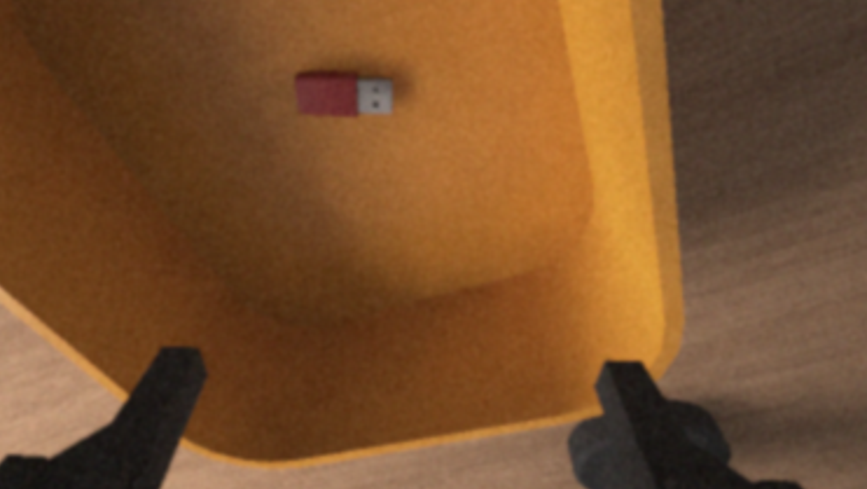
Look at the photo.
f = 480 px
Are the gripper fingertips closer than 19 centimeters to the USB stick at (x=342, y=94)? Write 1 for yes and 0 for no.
1
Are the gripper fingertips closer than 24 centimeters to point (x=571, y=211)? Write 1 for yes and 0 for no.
1
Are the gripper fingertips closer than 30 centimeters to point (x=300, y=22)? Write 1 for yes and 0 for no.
1
